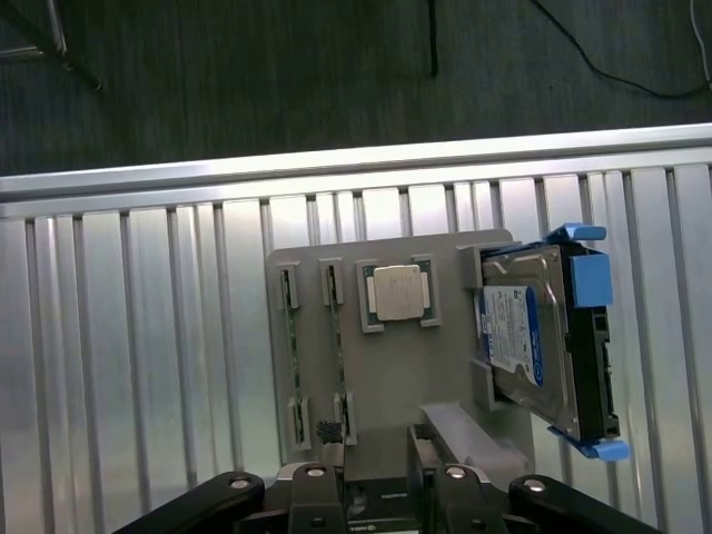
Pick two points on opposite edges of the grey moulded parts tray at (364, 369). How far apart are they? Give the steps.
Actual size ≈ 16.9 cm
Edges: (274, 369), (476, 350)
Apparent size = √((476 - 274)² + (369 - 350)²) = 203 px
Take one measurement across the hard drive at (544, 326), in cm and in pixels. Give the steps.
Actual size ≈ 10.2 cm
Edges: (540, 243), (550, 423)
Apparent size = √((550 - 540)² + (423 - 243)²) = 180 px
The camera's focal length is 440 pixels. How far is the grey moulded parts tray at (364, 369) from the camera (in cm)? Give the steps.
Distance = focal length · actual size / apparent size = 440 · 16.9 / 203 = 36.6 cm
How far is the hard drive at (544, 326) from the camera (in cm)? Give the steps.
Distance = focal length · actual size / apparent size = 440 · 10.2 / 180 = 24.9 cm
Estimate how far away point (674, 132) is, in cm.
38.6
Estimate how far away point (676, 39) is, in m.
1.29
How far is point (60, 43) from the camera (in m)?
1.14
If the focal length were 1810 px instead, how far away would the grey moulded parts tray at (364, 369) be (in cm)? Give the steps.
Distance = focal length · actual size / apparent size = 1810 · 16.9 / 203 = 150.7 cm
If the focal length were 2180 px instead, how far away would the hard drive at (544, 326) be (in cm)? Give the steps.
Distance = focal length · actual size / apparent size = 2180 · 10.2 / 180 = 123.5 cm
